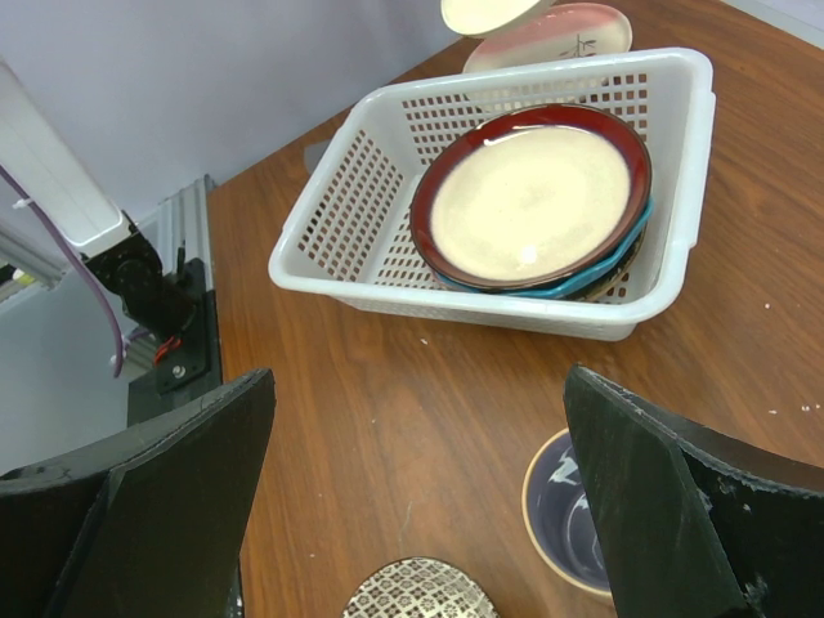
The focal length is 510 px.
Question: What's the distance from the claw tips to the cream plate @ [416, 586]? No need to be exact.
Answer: roughly 22 cm

